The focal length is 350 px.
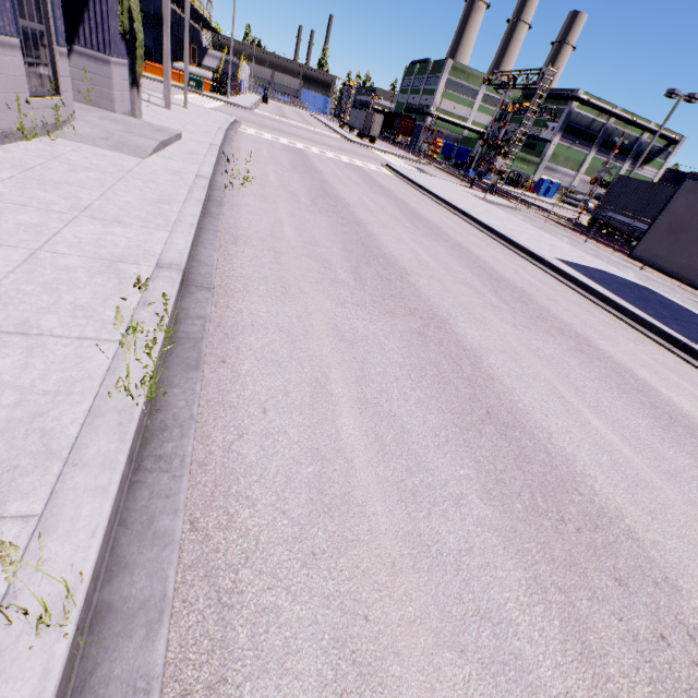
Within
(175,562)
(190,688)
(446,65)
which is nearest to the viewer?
(190,688)

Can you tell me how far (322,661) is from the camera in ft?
6.59

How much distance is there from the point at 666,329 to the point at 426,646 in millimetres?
10696

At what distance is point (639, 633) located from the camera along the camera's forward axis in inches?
104

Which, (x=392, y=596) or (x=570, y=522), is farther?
(x=570, y=522)

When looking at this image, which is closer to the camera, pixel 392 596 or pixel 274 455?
pixel 392 596

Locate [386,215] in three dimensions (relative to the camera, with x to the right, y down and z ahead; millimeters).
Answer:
(1363, -4839, 12641)

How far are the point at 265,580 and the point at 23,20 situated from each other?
11339 millimetres

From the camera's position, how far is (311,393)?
12.6ft

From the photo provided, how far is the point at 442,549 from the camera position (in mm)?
2770

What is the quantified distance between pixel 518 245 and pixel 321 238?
9.29 m

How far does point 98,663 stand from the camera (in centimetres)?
171

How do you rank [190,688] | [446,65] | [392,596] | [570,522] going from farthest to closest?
[446,65]
[570,522]
[392,596]
[190,688]

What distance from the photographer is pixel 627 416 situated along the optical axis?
5371mm

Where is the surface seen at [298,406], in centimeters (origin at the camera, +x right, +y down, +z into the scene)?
(-53, 59, 362)

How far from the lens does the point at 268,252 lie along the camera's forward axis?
6.77 metres

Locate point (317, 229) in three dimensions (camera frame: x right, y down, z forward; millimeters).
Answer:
(-792, -3042, 8891)

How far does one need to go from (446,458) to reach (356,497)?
1.16 m

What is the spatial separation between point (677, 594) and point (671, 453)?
2.54 metres

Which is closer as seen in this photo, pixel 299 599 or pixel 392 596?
pixel 299 599

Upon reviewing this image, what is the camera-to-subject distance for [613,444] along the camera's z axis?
4633 mm

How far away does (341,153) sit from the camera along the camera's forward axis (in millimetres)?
27203

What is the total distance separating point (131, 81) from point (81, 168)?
8.30m
